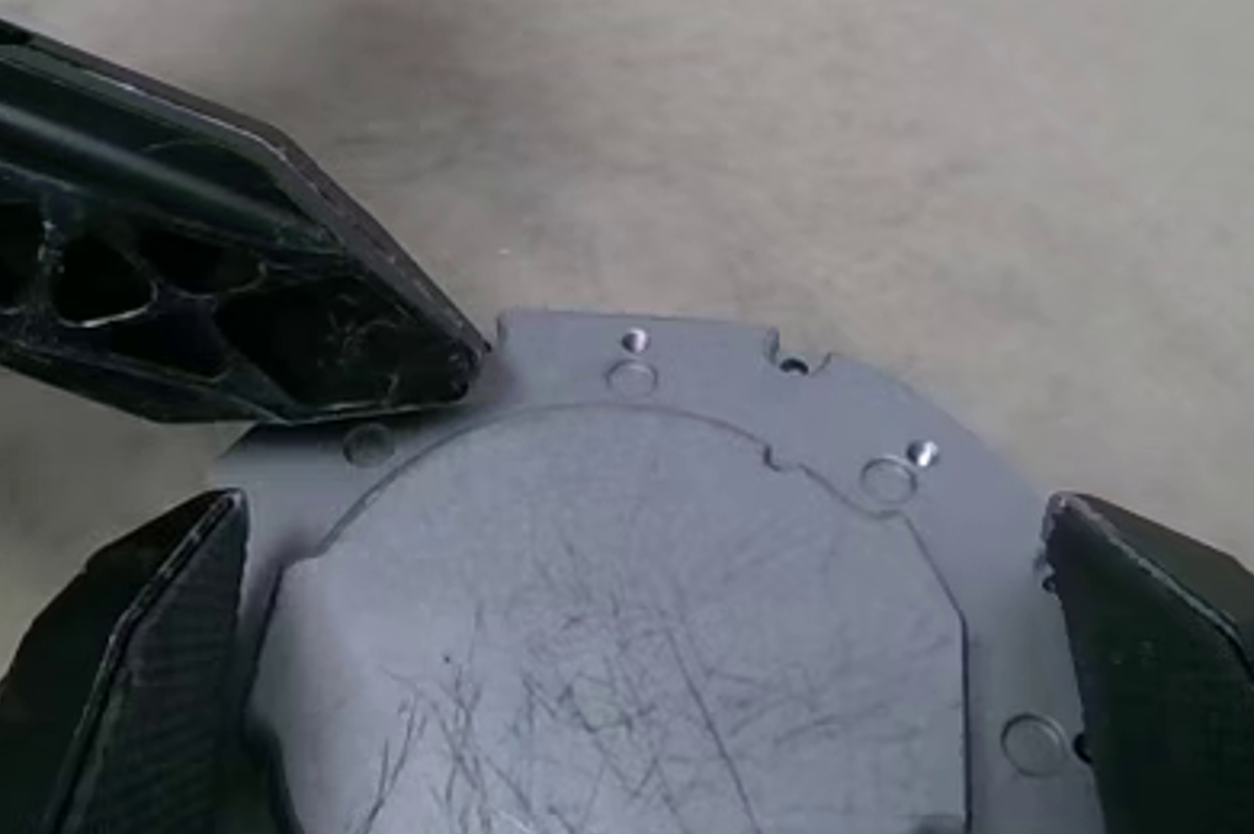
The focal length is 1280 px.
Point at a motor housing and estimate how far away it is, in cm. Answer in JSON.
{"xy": [620, 707], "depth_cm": 9.3}
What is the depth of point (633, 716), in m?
0.09
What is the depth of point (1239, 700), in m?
0.07
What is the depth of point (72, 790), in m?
0.07
